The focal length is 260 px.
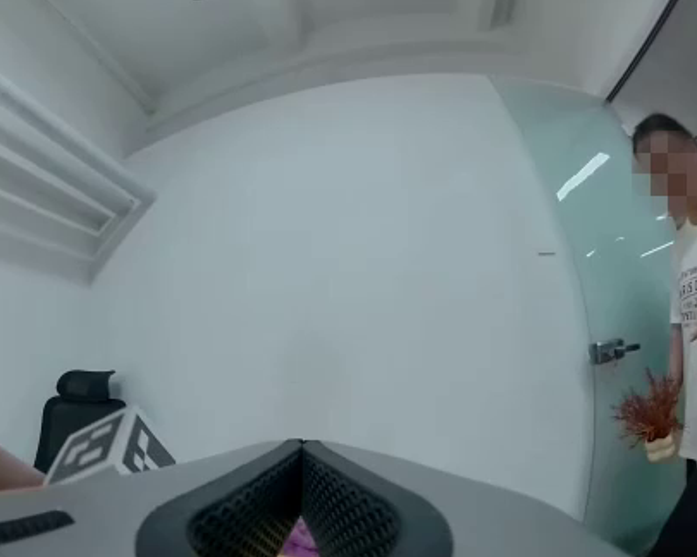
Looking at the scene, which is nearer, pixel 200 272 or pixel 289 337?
pixel 289 337

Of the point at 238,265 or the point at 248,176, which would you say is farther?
the point at 248,176

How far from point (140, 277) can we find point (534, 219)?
181.8cm

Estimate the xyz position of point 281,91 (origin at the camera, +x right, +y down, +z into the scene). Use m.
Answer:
(-0.394, -1.229, 1.516)

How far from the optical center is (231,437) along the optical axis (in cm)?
83.0

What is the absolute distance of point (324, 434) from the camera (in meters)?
0.824

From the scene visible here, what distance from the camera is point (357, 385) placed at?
870mm

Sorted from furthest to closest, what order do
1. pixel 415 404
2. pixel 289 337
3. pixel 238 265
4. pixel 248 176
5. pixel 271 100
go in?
pixel 271 100
pixel 248 176
pixel 238 265
pixel 289 337
pixel 415 404

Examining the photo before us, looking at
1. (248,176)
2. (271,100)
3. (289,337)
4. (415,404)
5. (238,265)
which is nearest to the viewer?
(415,404)

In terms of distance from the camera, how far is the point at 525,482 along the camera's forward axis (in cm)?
71.0

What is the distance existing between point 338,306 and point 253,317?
336 mm

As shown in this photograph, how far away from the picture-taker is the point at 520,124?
111.3 centimetres

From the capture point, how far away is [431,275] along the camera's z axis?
0.962 m

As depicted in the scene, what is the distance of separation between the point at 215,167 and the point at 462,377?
56.84 inches

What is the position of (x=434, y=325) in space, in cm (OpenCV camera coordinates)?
(31.0, 16.3, 91.2)

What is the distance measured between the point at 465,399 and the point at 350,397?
0.412m

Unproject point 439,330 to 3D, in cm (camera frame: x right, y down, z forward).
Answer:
(32.8, 18.0, 90.6)

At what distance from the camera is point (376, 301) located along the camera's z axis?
95.0cm

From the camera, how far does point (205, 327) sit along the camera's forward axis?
0.966m

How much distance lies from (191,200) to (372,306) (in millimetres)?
1017

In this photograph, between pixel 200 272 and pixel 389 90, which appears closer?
pixel 200 272

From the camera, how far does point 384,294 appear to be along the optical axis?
0.955 metres

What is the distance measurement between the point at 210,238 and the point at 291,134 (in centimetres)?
63.2
